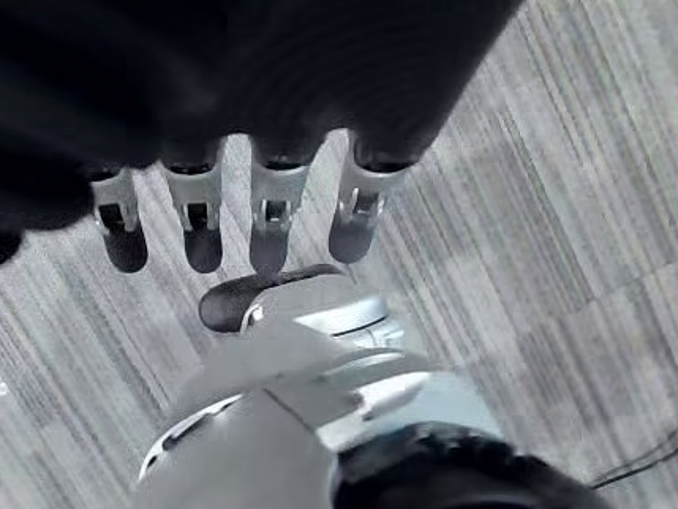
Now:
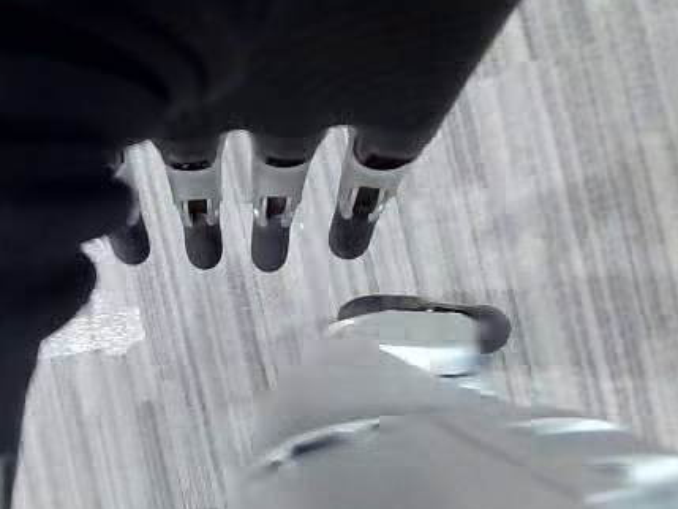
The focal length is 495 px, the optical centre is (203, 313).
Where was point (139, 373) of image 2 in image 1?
[14, 428]
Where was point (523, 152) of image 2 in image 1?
hidden
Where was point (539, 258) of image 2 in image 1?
hidden
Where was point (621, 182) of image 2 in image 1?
hidden
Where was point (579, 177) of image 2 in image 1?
hidden
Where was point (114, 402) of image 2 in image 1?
out of view
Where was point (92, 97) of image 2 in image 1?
on the gripper
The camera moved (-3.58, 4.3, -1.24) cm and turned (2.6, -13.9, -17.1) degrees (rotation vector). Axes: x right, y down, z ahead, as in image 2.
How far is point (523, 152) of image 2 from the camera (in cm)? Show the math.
In image 1: hidden, so can't triangulate
Depth ≈ 57.0 cm
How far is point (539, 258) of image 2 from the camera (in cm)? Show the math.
In image 1: hidden, so can't triangulate
Depth ≈ 57.3 cm
